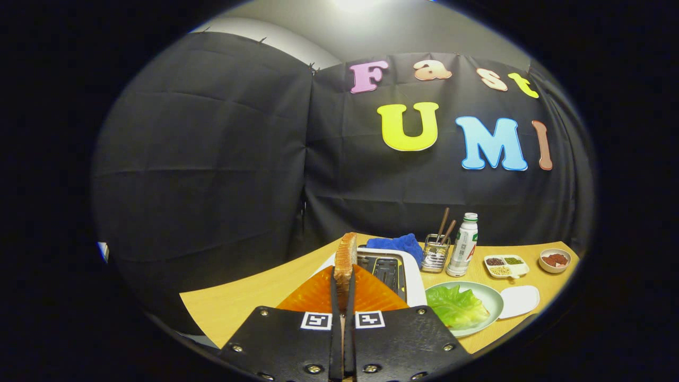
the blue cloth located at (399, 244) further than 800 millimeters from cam no
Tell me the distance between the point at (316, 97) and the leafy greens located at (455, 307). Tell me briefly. The distance is about 1335 millimeters.
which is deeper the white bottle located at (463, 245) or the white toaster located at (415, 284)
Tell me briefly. It would be the white bottle.
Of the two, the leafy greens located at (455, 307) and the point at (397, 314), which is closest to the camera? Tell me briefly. The point at (397, 314) is the nearer one.
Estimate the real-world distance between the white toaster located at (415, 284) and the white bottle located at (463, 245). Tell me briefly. Just about 306 millimeters.
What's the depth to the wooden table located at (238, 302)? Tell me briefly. 249 millimeters, roughly.
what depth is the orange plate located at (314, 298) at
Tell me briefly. Its depth is about 84 millimeters.
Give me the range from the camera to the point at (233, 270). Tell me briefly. 669 millimeters or so.
